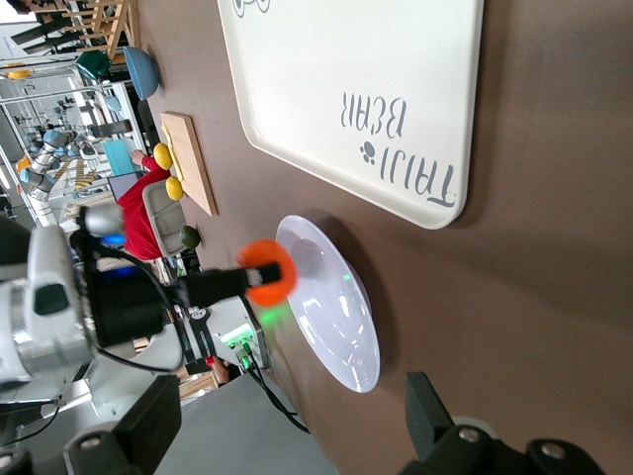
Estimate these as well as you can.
Tell me the distance from the viewpoint to the plate. Give it in centimeters. It may not be in the frame, in which case answer n/a.
49.0
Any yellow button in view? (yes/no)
No.
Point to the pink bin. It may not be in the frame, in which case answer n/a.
n/a
I want to know how far pixel <432, 208> is from the camera. Give it in centimeters.
27.8
Work out how far the orange is from the camera's viewpoint. Give it in centimeters. It may not be in the frame, in which case answer n/a.
44.8
